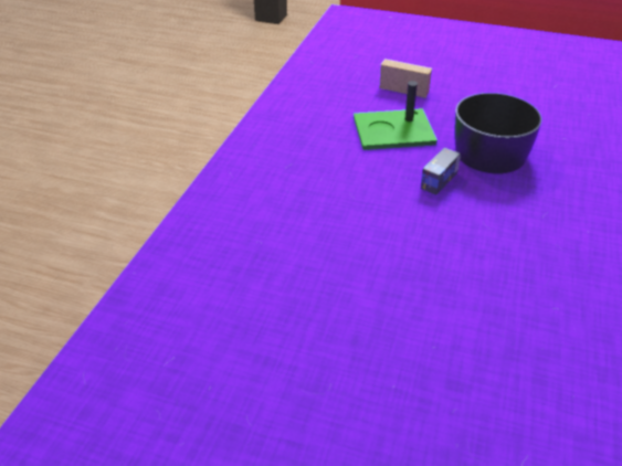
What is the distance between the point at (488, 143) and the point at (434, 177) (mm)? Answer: Around 86 millimetres.
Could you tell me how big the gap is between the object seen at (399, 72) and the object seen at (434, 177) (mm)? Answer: Around 182 millimetres.
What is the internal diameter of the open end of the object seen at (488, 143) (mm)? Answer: Around 108 millimetres.
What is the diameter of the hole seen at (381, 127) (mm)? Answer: Around 38 millimetres.
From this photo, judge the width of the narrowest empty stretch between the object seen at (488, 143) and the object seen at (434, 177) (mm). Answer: Around 18 millimetres.
